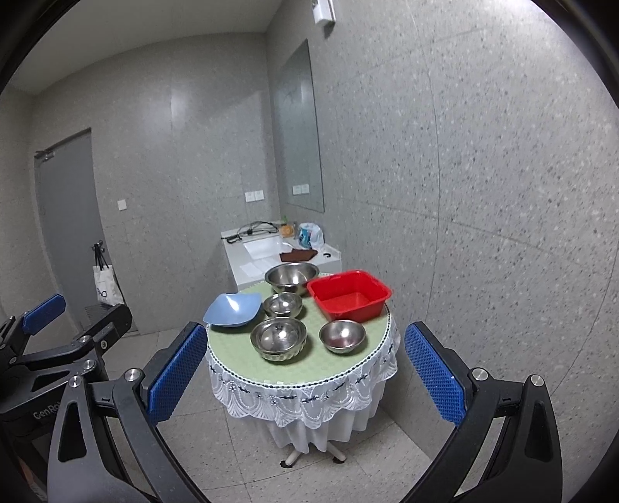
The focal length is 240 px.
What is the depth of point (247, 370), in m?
0.519
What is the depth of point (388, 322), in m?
0.636
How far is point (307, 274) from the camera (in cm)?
92.4
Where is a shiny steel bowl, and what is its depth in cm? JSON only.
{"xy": [286, 303], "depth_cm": 73.9}
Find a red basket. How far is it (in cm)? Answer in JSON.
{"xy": [353, 296], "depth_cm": 80.5}
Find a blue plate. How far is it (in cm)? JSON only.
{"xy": [231, 310], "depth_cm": 74.8}
